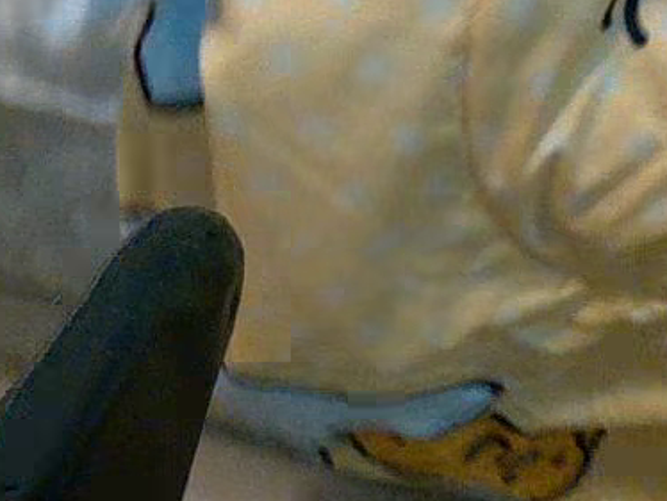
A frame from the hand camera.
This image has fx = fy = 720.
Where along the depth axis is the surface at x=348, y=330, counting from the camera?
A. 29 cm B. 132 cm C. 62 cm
A
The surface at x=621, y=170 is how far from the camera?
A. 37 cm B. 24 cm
B
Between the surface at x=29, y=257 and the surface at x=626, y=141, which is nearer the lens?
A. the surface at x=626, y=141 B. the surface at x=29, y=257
A
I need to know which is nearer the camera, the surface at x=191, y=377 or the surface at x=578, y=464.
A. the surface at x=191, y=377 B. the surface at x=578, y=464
A
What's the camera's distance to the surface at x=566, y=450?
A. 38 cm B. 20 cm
A
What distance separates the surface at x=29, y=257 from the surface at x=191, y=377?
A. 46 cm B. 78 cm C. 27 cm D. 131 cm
A
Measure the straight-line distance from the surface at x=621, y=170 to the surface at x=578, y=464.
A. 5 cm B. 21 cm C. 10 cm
B
